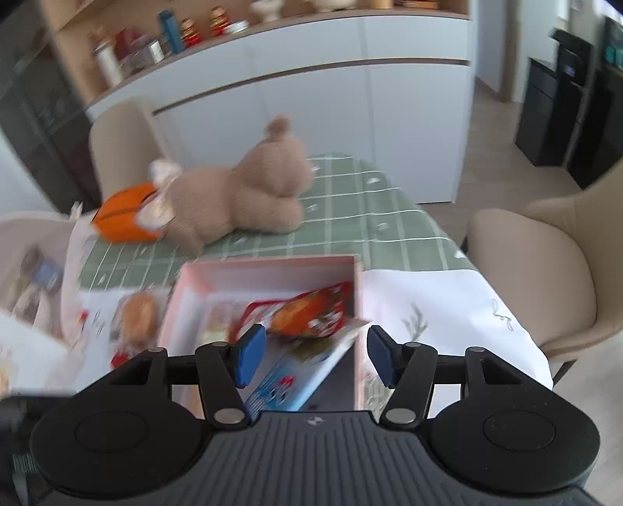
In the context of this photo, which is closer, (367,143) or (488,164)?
(367,143)

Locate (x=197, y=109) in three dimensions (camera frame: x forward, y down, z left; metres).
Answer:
(1.015, -0.634, 0.488)

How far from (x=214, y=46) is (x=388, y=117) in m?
0.743

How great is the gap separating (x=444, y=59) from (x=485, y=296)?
1.002 m

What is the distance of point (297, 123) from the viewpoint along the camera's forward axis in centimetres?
109.5

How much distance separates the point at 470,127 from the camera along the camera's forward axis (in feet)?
5.967

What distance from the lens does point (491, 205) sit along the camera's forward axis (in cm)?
135.6

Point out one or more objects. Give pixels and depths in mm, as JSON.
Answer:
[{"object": "pink box", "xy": [272, 264], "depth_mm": 296}]

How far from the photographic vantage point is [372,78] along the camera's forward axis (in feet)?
3.015

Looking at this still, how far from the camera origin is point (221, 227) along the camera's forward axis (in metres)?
0.370

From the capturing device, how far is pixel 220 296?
348mm

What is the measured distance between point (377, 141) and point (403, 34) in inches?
19.35

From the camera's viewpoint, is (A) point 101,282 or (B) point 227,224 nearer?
(B) point 227,224

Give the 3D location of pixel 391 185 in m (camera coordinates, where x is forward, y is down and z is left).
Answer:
(0.422, -0.117, -0.117)

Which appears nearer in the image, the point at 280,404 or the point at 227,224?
the point at 280,404

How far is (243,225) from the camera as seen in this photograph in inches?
14.86

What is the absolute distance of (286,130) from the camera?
33.6 centimetres

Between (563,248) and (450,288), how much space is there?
700 millimetres
